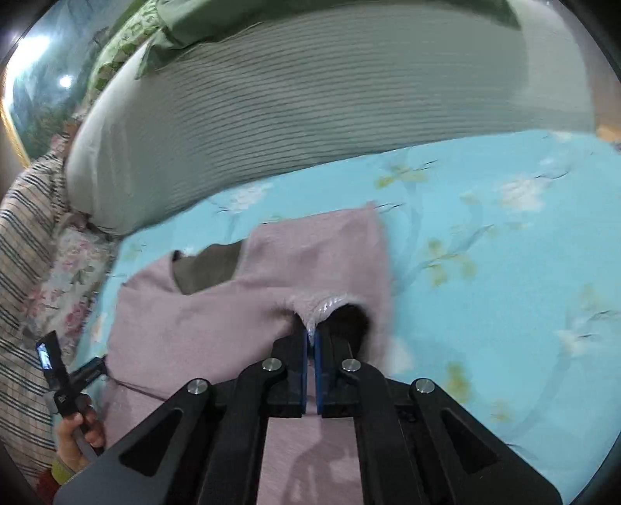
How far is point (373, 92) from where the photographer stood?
0.282m

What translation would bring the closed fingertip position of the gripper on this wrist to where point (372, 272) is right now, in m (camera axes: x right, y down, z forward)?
(0.057, -0.023, 0.079)

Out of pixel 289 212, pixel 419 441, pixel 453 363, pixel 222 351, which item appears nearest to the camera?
pixel 419 441

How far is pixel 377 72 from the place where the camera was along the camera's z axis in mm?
262

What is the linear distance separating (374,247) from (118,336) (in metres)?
0.424

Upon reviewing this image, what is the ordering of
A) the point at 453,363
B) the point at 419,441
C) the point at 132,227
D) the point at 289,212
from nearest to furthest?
the point at 419,441, the point at 453,363, the point at 289,212, the point at 132,227

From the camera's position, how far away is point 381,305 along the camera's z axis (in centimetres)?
18.7

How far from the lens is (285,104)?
0.981ft

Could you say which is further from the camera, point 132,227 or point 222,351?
point 132,227

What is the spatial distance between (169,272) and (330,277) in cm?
26.1

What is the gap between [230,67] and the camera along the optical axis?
0.254m

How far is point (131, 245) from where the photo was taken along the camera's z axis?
1.584 ft

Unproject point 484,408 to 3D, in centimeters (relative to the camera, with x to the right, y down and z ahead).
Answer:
(13.1, 11.2, 11.1)

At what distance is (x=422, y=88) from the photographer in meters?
0.268

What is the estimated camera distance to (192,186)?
0.400 meters

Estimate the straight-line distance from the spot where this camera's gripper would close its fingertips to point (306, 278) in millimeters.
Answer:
110

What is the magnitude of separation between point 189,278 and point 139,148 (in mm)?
287

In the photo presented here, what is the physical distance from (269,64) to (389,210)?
269mm

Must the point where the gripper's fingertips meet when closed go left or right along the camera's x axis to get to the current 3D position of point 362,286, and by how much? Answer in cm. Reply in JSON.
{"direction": "right", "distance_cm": 4.7}

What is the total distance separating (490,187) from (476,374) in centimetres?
21.5

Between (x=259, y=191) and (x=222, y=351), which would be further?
(x=259, y=191)

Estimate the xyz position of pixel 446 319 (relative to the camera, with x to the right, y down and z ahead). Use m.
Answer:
(0.114, 0.051, 0.168)

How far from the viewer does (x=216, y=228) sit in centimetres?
35.3

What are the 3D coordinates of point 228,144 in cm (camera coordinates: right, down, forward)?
(-13.0, -18.5, 34.4)

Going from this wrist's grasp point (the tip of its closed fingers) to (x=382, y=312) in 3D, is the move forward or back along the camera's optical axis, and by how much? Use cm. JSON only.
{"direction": "forward", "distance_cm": 5.5}

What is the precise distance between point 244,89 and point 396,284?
0.334m

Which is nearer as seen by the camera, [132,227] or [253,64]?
[253,64]
